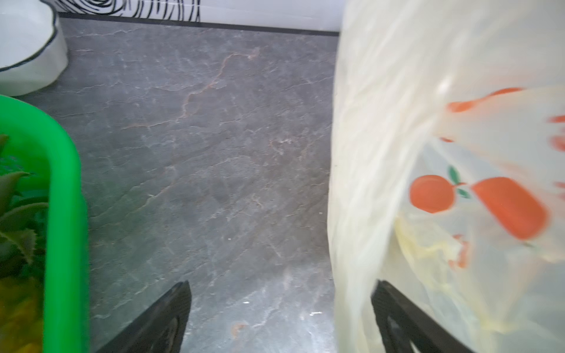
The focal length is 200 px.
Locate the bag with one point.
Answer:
[360,183]

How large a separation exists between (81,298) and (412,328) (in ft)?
0.627

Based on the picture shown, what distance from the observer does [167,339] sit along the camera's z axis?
8.0 centimetres

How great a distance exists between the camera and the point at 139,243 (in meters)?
0.222

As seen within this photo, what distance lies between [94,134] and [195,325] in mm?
244

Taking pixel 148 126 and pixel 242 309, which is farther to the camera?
pixel 148 126

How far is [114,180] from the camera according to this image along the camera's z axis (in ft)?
0.765

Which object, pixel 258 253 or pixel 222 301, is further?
pixel 258 253

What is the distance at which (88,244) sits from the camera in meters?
0.203

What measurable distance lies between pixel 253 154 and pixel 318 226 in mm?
141

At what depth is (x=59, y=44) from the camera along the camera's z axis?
0.770 feet

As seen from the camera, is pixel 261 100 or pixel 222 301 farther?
pixel 261 100

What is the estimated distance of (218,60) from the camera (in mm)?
333

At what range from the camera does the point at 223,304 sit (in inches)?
8.97

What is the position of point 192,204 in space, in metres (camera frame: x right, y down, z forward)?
(-0.112, 0.031, 0.251)

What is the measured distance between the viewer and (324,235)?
293 millimetres

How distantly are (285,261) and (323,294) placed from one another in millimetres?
67

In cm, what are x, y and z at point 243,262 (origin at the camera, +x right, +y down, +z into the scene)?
(-4.7, 9.9, 24.8)
